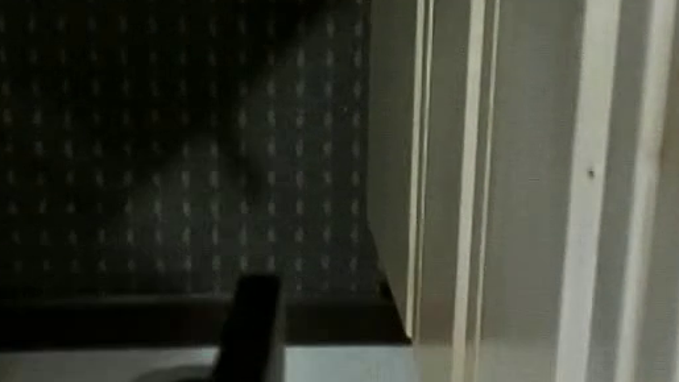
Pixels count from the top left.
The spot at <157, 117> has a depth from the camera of 86.6 cm.
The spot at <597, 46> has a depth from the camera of 23.1 cm.
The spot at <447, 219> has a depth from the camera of 42.2 cm.
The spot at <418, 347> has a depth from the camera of 51.2 cm.
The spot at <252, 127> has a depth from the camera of 87.3 cm.
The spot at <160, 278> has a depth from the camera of 90.6 cm.
